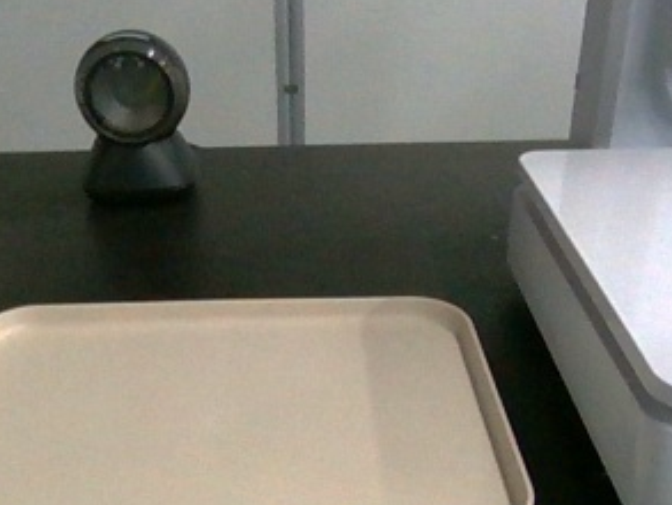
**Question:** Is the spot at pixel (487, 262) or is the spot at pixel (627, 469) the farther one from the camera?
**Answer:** spot at pixel (487, 262)

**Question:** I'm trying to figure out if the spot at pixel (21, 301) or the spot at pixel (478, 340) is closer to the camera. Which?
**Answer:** spot at pixel (478, 340)

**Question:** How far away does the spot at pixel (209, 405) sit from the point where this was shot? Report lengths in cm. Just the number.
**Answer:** 49.5

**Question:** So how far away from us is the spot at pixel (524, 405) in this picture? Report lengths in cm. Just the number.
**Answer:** 49.1

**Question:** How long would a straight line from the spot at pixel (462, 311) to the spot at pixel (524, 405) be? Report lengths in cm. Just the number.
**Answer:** 8.7

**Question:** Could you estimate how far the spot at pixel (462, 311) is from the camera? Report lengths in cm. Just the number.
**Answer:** 56.1

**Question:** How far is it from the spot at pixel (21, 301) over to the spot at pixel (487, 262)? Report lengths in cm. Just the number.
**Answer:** 32.0

